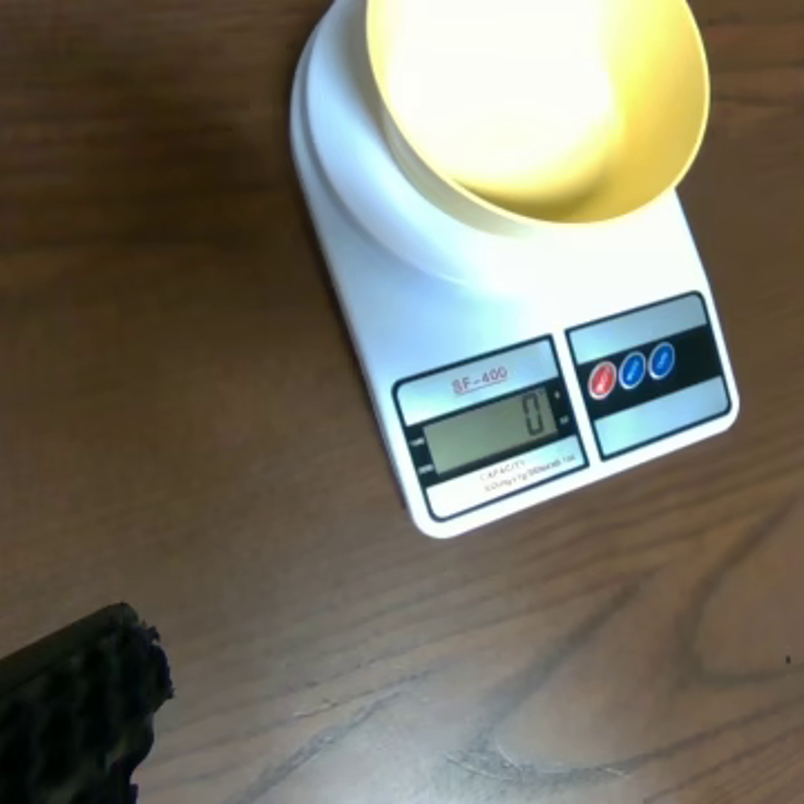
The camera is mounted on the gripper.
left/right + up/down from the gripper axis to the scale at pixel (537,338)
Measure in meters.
0.012 meters to the right, 0.031 meters down.
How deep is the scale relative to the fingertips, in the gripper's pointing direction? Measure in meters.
About 0.197 meters.
